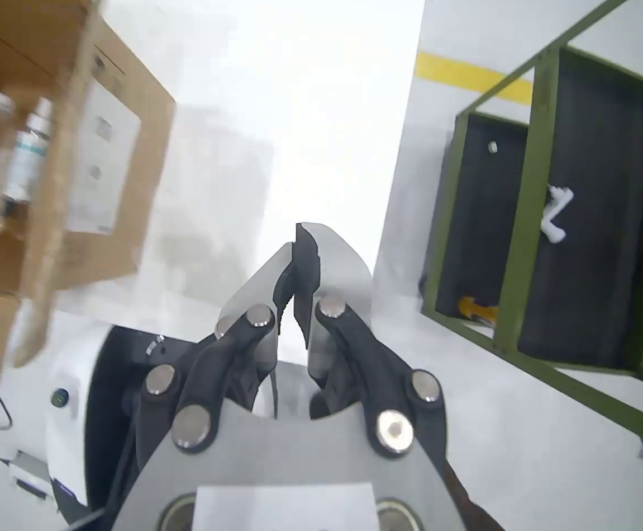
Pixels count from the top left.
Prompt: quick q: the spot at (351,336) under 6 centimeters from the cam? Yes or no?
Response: No.

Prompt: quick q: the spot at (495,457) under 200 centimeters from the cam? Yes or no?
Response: Yes.

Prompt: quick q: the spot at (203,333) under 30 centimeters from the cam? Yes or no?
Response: No.

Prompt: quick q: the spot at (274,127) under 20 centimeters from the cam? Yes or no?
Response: No.

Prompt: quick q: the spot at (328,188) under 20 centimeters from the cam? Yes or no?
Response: No.

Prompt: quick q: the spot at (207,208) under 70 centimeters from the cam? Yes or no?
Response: Yes.

